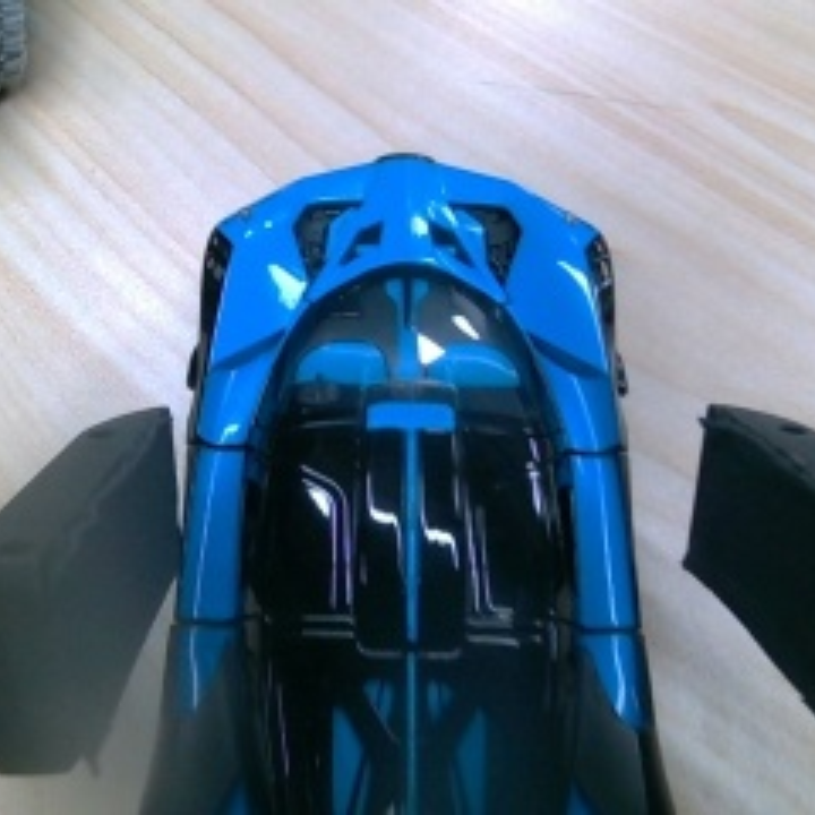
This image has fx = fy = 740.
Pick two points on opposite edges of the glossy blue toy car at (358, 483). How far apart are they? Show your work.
Real size ~ 5.2 cm
Opposite edges: (188, 483), (626, 483)
Size in pixels = 626 - 188 = 438 px
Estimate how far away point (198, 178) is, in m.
0.16
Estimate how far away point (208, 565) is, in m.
0.08
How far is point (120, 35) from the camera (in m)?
0.18
